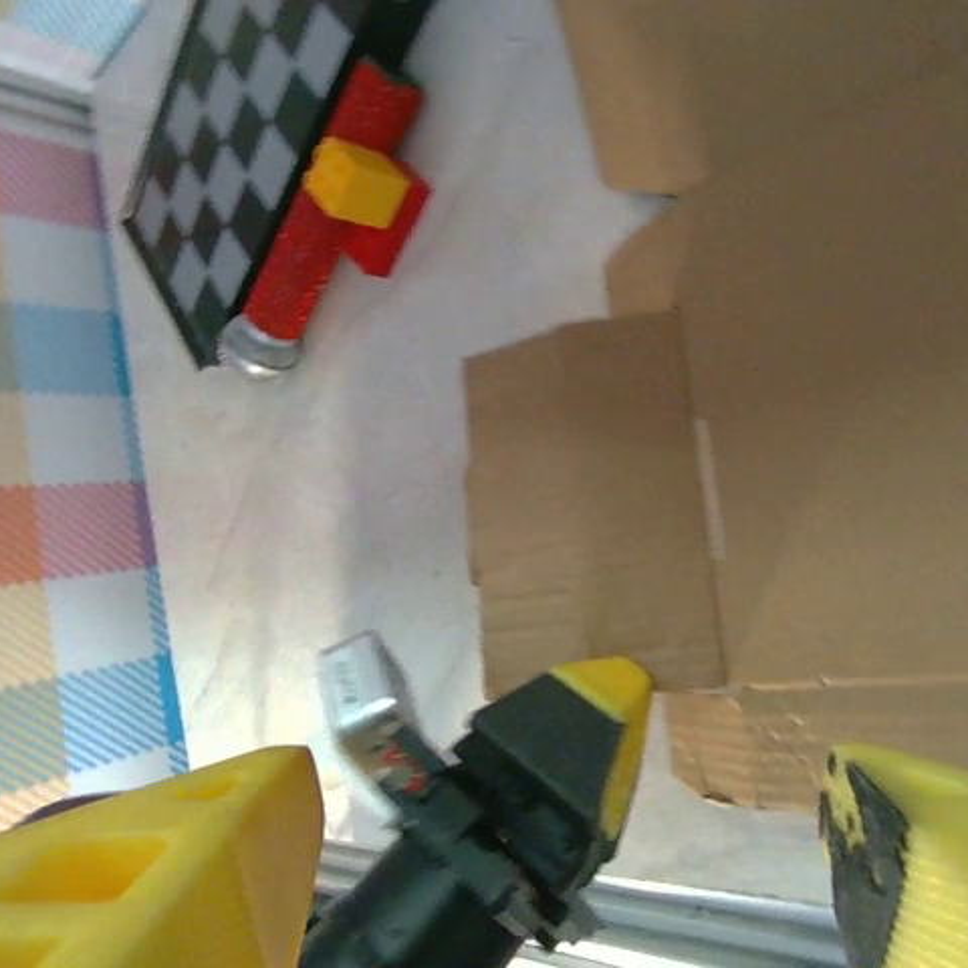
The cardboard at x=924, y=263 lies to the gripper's right.
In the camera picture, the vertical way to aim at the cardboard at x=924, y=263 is up.
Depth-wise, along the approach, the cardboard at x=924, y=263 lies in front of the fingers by 21.4 cm.
